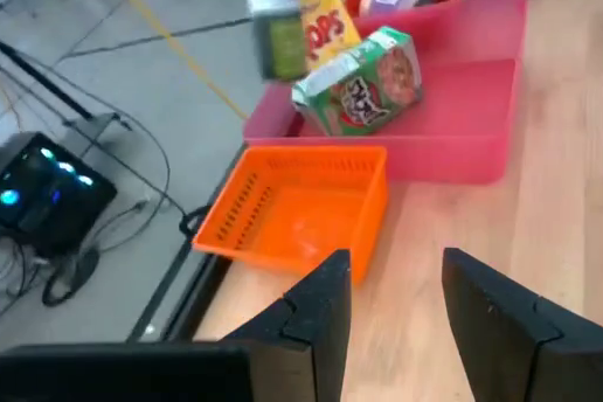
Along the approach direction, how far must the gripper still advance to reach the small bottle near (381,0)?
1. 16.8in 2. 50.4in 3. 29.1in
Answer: 1.
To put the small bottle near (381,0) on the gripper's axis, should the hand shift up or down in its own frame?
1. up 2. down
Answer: 1.
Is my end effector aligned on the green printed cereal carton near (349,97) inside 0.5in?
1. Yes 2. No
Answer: 2.
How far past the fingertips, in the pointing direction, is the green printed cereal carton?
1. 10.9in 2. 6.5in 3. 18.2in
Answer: 1.
